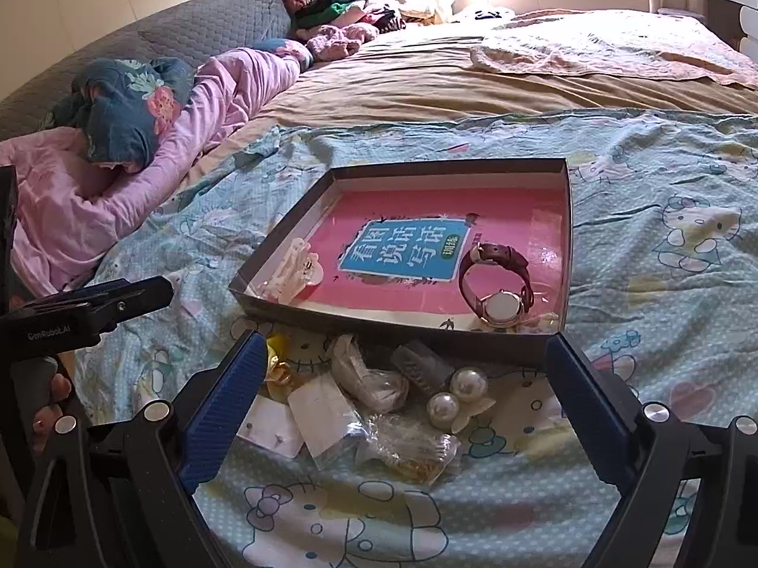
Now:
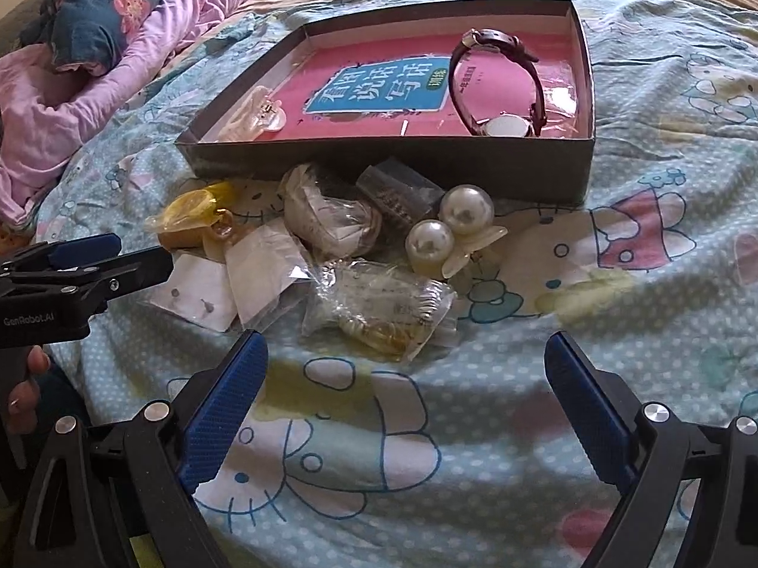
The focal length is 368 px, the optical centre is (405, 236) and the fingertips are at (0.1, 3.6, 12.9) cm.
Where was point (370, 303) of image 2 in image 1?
[403, 447]
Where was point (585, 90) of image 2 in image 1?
[566, 268]
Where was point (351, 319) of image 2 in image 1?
[390, 456]
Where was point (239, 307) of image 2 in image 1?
[307, 443]
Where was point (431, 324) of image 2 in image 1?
[443, 463]
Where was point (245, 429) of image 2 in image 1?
[315, 524]
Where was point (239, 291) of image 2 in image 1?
[306, 432]
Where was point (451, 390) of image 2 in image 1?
[455, 502]
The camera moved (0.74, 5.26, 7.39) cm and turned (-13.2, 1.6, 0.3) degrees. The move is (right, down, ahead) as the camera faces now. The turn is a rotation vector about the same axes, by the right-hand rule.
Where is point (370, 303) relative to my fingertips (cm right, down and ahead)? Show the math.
In image 1: (403, 447)
Lens distortion: too large to triangulate
Depth ~ 14.5 cm
Right of the camera = (x - centre x) * depth / focal length = (370 - 405) * 14.5 / 368 = -1.4 cm
Down from the camera = (y - centre y) * depth / focal length = (303 - 236) * 14.5 / 368 = 2.6 cm
From the fingertips = (right, down, depth) - fingertips = (-1.4, 2.6, 14.5) - (0.1, 3.6, 12.9) = (-1.5, -1.0, 1.6) cm
Between the fingers? no
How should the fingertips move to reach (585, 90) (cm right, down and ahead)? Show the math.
In image 1: (566, 268)
Lens distortion: too large to triangulate
Depth ~ 18.8 cm
Right of the camera ~ 10.7 cm
Down from the camera ~ -8.7 cm
From the fingertips = (right, down, depth) - fingertips = (10.7, -8.7, 18.8) - (0.1, 3.6, 12.9) = (10.6, -12.3, 5.9) cm
Between the fingers? no
